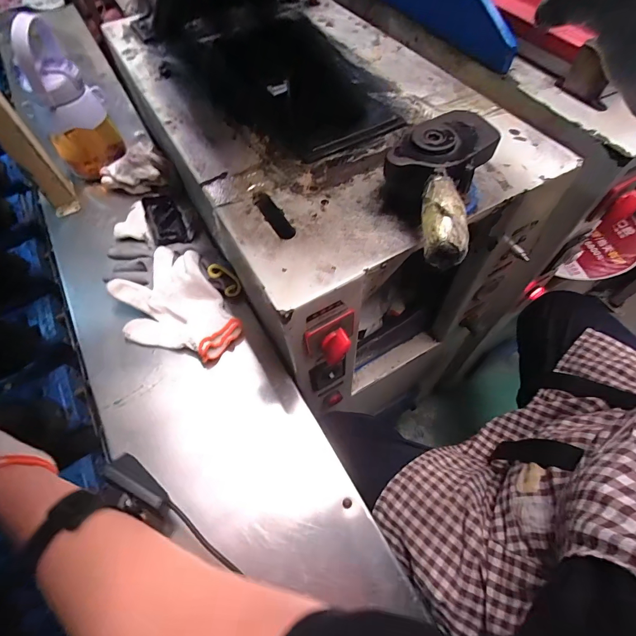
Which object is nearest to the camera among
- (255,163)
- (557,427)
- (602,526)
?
(602,526)

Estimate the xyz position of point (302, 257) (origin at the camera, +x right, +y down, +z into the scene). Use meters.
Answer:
(-0.015, -0.060, 0.361)

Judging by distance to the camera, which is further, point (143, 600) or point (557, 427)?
point (557, 427)

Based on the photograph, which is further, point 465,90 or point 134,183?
point 134,183

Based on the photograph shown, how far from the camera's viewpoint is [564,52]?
465mm

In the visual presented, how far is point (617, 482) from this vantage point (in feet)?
0.790

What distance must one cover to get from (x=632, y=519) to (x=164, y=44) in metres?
0.835

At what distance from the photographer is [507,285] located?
0.622 metres

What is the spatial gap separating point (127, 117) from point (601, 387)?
105.3cm

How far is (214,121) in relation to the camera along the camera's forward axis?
0.495 metres

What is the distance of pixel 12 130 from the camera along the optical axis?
0.526 meters

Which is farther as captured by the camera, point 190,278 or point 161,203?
point 161,203

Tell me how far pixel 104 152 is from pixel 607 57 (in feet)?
2.485

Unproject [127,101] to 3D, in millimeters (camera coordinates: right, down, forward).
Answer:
(-439, -497, 827)

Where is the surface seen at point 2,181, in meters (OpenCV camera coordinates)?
(-0.633, -0.274, 0.721)

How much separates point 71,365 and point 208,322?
0.724ft

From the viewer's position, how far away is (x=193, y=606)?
238 millimetres

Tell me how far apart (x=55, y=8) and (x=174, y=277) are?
1284 millimetres

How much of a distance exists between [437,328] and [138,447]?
0.553 meters

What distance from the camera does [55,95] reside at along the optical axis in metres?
0.556

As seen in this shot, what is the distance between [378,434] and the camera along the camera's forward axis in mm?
587

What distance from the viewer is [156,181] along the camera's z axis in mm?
641

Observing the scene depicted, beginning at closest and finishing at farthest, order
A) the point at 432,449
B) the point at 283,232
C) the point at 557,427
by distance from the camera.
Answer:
the point at 283,232 < the point at 557,427 < the point at 432,449
